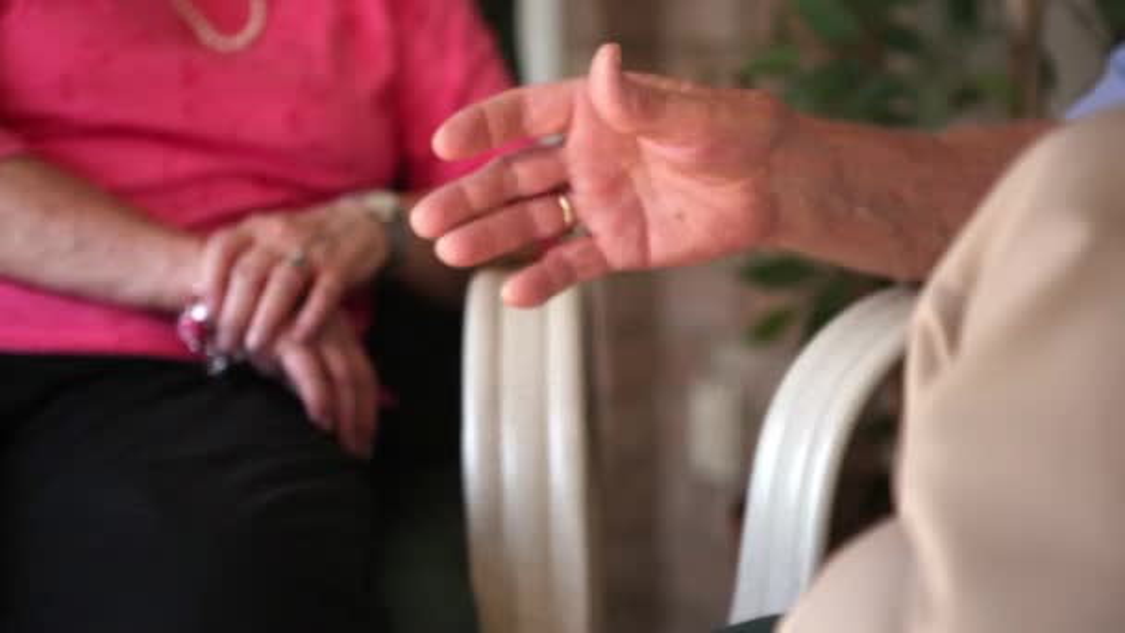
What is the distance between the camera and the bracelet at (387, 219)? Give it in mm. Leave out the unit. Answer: 1168
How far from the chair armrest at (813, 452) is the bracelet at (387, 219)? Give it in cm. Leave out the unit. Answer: 36.4
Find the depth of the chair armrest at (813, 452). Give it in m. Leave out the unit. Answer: 0.957
